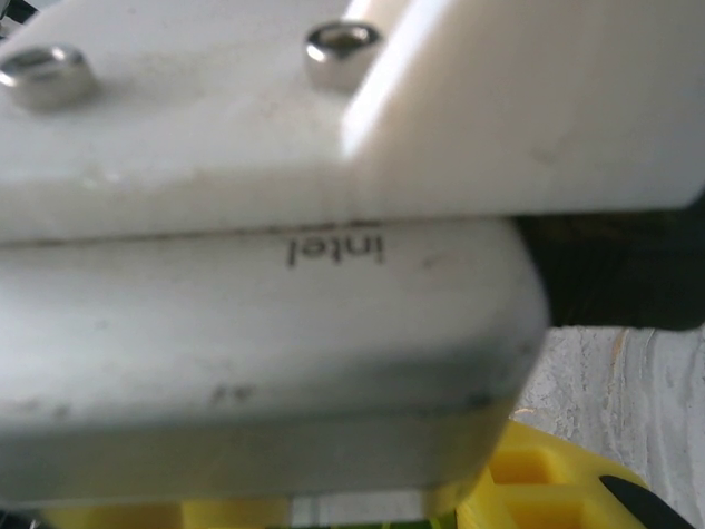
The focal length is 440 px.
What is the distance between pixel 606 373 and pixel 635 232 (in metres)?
0.210

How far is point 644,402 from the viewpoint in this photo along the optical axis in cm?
18.8

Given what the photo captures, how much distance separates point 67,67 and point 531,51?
0.092ft

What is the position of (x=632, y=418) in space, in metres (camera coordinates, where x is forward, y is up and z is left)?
(0.189, -0.068, -0.123)

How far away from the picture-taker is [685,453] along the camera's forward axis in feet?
0.567

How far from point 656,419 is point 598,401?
0.90 inches

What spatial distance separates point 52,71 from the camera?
0.088 ft

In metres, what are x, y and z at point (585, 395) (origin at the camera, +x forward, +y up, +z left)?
(0.204, -0.062, -0.110)

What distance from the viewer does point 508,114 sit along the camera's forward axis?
0.076 ft

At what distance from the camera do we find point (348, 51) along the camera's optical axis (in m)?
0.026

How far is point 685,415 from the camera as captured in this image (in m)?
0.177

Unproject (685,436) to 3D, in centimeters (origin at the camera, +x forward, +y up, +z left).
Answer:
(17.5, -7.0, -13.6)

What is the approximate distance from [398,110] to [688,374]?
0.217 m

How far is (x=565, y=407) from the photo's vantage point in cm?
20.8

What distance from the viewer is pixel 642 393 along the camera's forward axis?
0.189 m

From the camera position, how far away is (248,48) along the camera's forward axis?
1.20 inches
